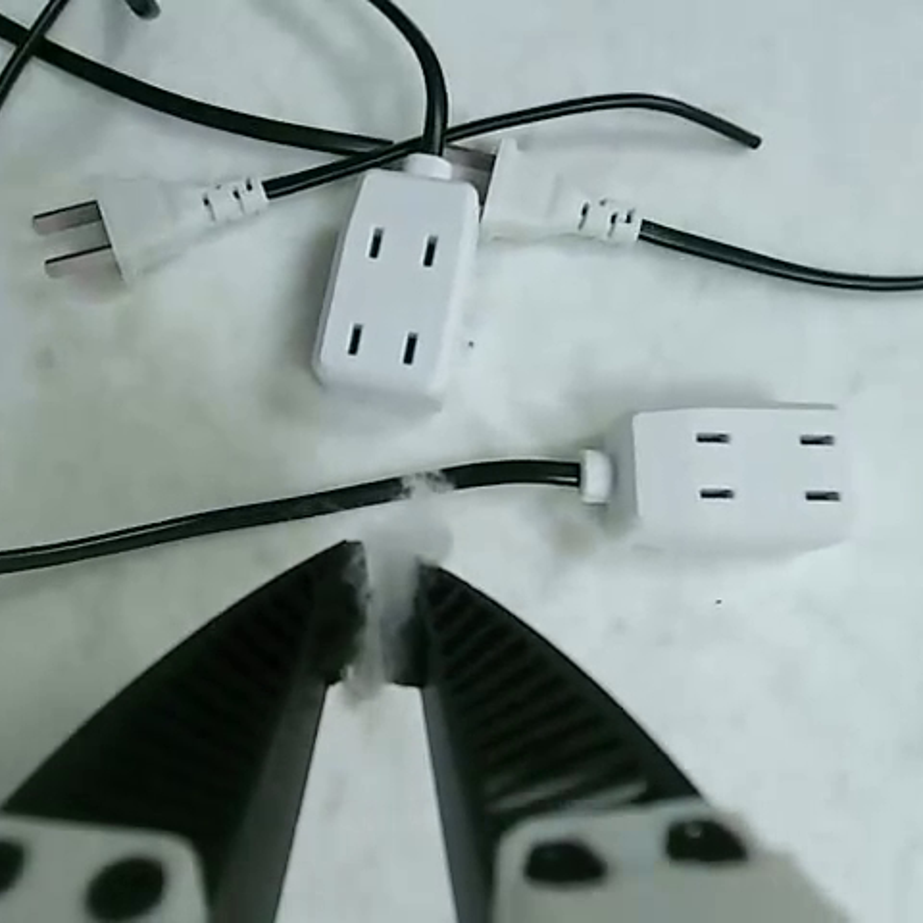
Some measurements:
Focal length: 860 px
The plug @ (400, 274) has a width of 0.029 m.
